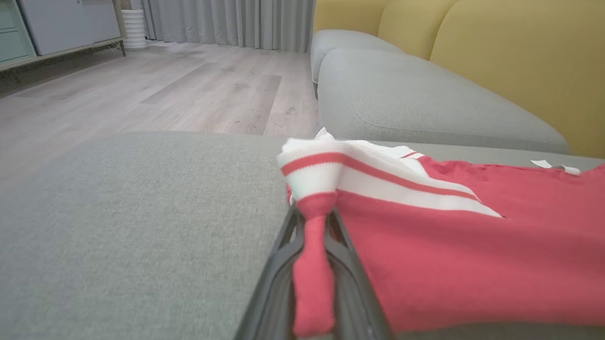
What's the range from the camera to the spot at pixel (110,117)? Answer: 130 centimeters
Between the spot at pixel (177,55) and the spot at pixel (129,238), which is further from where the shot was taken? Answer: the spot at pixel (177,55)
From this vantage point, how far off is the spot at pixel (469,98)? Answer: 68 centimeters
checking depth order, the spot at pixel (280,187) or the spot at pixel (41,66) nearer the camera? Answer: the spot at pixel (280,187)
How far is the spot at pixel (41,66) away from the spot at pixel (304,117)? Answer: 214 centimeters
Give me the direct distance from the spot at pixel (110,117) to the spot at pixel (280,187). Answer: 141 centimeters
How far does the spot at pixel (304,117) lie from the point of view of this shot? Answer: 149 centimeters
